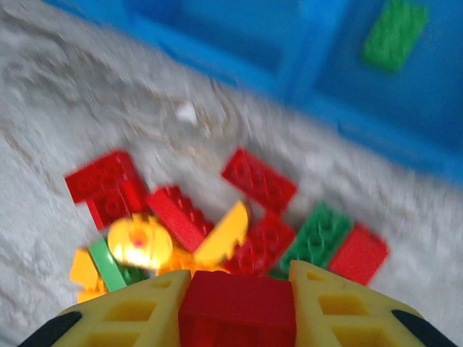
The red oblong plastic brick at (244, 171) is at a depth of 24.6 centimeters.
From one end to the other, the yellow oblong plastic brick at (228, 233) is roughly 5.6 centimeters.
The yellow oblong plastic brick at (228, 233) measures 2.2 centimeters across.
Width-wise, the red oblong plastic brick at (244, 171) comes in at 3.1 centimeters.
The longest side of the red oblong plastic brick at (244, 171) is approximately 6.1 centimeters.
